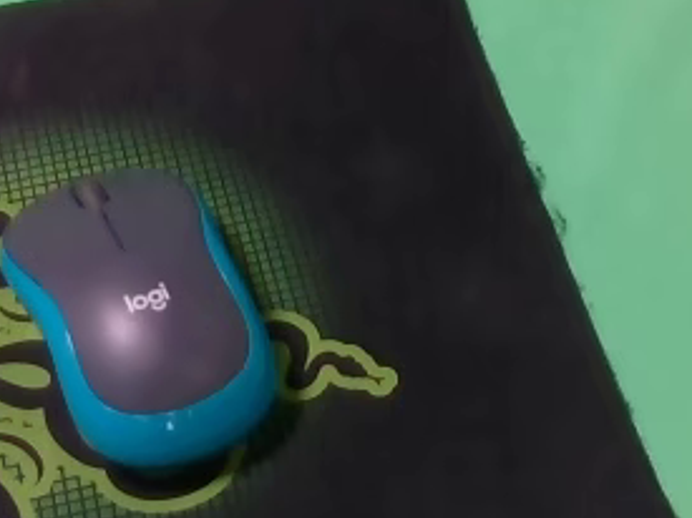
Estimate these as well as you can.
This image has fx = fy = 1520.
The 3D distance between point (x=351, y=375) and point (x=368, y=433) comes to 1.8 cm.
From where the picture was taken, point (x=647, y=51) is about 45.8 cm away.
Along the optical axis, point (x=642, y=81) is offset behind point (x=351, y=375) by 6.0 cm.
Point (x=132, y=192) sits 39.2 cm from the camera.
